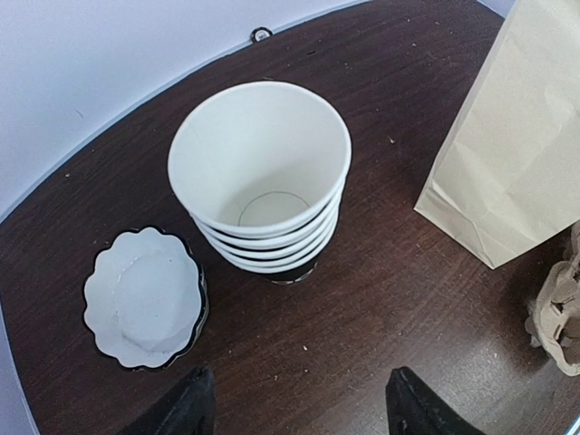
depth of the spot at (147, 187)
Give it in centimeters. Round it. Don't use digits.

Thirty-four centimetres

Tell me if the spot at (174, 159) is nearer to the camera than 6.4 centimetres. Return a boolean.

False

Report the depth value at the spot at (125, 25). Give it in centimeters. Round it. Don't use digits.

Thirty-two centimetres

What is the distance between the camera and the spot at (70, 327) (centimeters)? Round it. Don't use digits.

Twenty-eight centimetres

